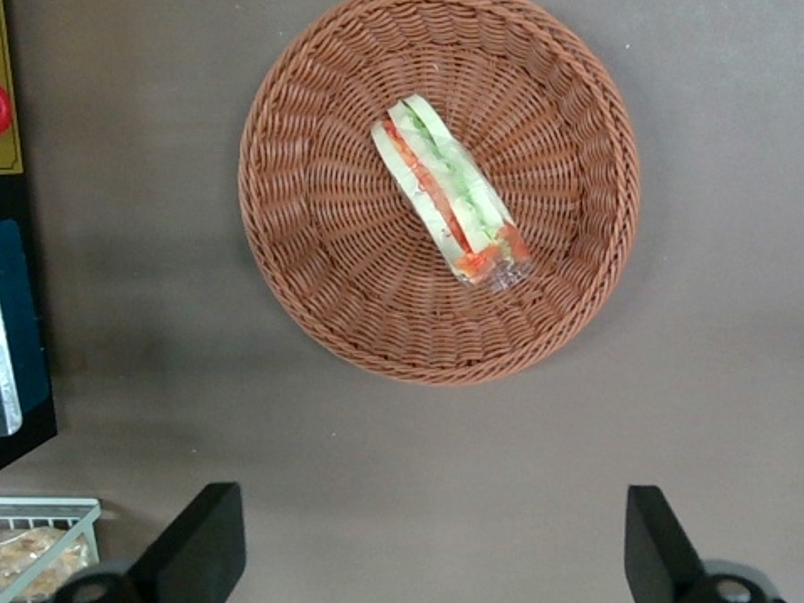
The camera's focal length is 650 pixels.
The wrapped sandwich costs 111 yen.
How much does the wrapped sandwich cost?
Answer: The wrapped sandwich costs 111 yen.
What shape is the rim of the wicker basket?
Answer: Round, like a circle
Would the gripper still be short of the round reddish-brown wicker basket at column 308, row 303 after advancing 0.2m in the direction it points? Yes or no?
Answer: Yes
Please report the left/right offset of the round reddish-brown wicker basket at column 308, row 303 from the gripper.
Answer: Left by 0.127m
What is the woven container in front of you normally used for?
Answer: It is normally used for holding or serving food and other items.
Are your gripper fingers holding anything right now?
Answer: No, nothing is held between my gripper fingers.
